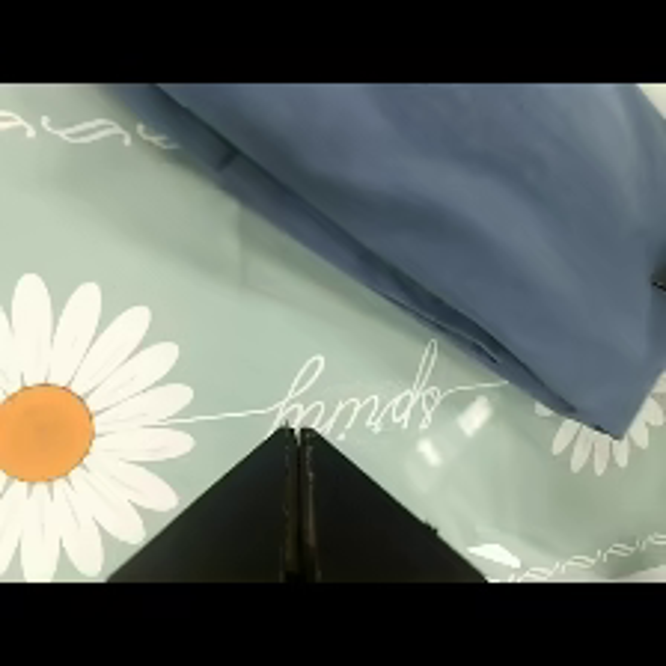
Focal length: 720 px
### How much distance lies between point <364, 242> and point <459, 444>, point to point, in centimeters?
11.8 centimeters

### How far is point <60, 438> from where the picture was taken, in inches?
Depth: 10.7 inches.

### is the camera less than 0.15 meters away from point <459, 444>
No

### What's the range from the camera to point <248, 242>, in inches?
The camera is 11.9 inches from point <248, 242>.

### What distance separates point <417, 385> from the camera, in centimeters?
It's roughly 35.2 centimeters from the lens.

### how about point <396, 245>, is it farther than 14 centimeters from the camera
Yes

